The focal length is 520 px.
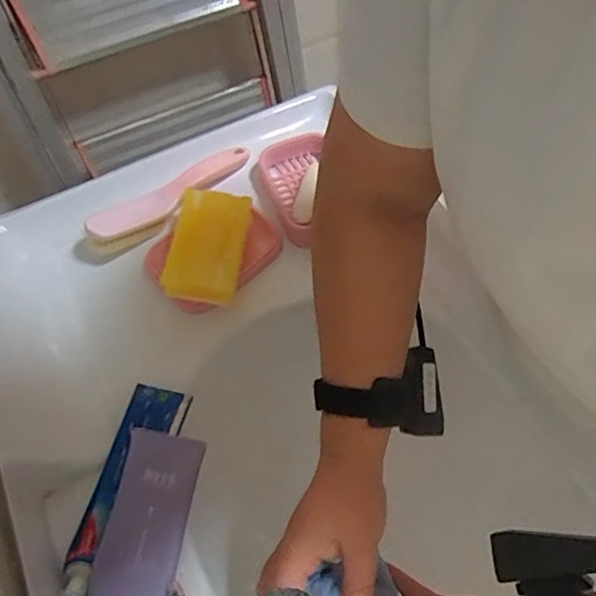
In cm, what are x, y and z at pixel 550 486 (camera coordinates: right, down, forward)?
(20.3, 15.2, 40.6)

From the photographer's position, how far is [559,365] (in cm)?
25.8

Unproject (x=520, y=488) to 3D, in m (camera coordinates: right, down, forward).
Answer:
(0.181, 0.155, 0.413)

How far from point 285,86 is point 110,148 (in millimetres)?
314

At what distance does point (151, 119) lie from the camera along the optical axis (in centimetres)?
88.1

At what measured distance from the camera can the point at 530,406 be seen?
42.7 cm

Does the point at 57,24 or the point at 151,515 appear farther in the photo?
the point at 57,24

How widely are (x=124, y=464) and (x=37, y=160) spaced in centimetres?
67.6

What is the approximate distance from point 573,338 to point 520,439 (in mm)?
218

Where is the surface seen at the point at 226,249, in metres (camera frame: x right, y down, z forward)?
(-0.067, -0.045, 0.504)

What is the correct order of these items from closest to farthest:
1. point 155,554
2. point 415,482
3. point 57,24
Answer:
point 155,554, point 415,482, point 57,24

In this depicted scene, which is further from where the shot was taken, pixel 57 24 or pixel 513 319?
pixel 57 24

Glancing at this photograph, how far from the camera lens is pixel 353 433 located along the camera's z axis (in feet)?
1.229

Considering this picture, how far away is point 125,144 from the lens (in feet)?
2.893

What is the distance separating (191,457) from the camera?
42.9 centimetres

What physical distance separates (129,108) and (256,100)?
0.218 m

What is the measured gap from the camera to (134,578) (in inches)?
14.58

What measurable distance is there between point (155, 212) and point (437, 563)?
0.420m

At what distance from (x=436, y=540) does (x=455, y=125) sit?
33.0cm

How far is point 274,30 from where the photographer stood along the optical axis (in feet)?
2.767

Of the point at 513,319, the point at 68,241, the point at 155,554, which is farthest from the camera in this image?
the point at 68,241

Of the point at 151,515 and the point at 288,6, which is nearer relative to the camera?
the point at 151,515

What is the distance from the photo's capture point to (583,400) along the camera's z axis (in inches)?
10.17
